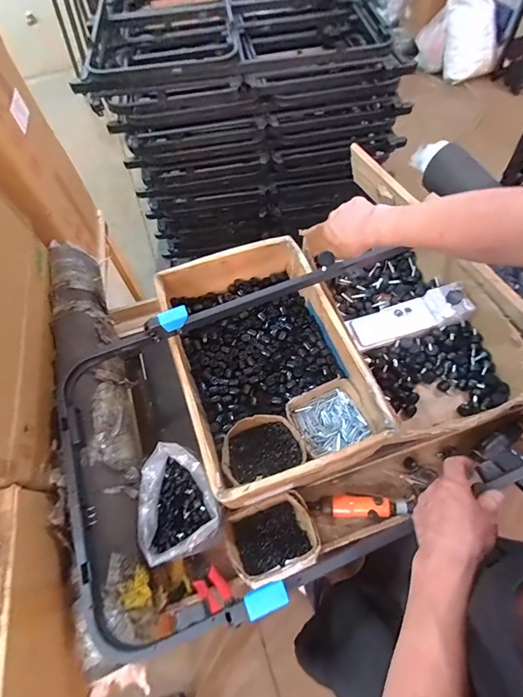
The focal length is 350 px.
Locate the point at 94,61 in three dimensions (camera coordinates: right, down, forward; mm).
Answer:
(-585, -1004, 1222)

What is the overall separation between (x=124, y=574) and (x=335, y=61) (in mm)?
1544

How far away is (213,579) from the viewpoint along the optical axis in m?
0.68

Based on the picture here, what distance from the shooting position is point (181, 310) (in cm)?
66.9

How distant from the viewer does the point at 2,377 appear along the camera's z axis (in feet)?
1.85

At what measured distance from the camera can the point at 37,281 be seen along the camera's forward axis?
29.59 inches

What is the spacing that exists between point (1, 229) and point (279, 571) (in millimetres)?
826

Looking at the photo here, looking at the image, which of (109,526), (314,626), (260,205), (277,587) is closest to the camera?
(277,587)

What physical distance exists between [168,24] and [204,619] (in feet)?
7.07

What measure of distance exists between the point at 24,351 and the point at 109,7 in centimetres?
167.3

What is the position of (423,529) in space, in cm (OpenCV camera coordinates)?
(20.1, 22.4, 43.3)

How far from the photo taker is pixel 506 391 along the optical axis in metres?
0.77

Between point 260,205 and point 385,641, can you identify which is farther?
point 260,205

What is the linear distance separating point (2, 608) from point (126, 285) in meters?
1.11

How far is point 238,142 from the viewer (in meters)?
1.31

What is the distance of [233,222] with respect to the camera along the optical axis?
1.64 m

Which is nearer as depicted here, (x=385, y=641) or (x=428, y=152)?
(x=385, y=641)

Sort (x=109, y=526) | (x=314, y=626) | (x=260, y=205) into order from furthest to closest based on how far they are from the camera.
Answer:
(x=260, y=205) → (x=314, y=626) → (x=109, y=526)

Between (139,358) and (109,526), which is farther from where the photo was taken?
(139,358)

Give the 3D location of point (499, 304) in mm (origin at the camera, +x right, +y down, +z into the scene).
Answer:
(518, -96, 760)

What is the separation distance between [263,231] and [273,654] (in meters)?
1.64

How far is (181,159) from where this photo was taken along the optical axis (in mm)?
1345

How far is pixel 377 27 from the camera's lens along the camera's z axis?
1332 mm
